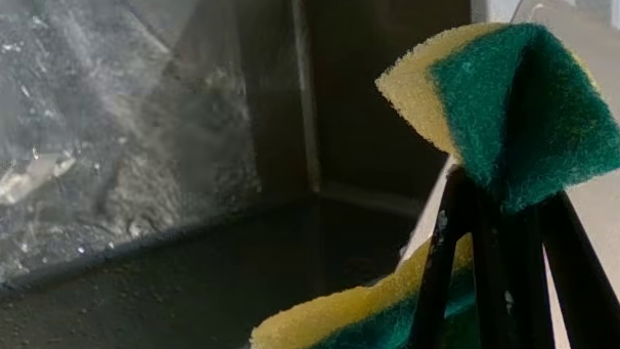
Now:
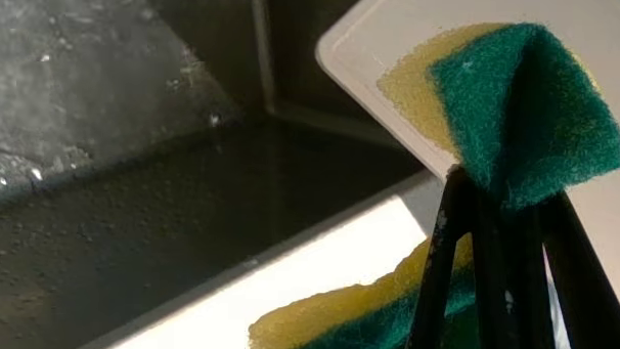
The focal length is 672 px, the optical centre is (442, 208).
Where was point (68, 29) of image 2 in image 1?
[145, 116]
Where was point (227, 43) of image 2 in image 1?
[279, 128]
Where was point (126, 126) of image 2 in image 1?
[188, 201]
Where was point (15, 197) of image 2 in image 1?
[91, 263]
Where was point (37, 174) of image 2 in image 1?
[110, 243]
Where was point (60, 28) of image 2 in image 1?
[139, 115]
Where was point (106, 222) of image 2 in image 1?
[173, 285]
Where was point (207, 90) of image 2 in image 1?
[260, 171]
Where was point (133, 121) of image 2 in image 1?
[195, 197]
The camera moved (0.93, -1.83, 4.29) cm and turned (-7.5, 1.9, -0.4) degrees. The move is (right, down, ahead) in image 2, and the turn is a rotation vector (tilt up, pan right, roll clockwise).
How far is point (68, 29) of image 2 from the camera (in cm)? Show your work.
Match in image 1: (145, 116)
Lens distortion: small
Corrected for the turn = (145, 116) rotated by (7.5, -1.9, 0.4) degrees = (110, 20)
Disparity in x = 110 - 68 = 42 px
Pixels from centre = 110 - 442 = -332 px
Depth = (focal length * move right - pixels from centre * move ahead) / disparity = (672 * 0.93 - (-332) * 4.29) / 42 = (624.96 - (-1424.28)) / 42 = 2049.24 / 42 = 48.8 cm
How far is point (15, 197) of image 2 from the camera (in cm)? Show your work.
Match in image 1: (91, 263)
Lens distortion: small
Corrected for the turn = (91, 263) rotated by (7.5, -1.9, 0.4) degrees = (63, 173)
Disparity in x = 63 - 15 = 48 px
Pixels from centre = 63 - 442 = -379 px
Depth = (focal length * move right - pixels from centre * move ahead) / disparity = (672 * 0.93 - (-379) * 4.29) / 48 = (624.96 - (-1625.91)) / 48 = 2250.87 / 48 = 46.9 cm
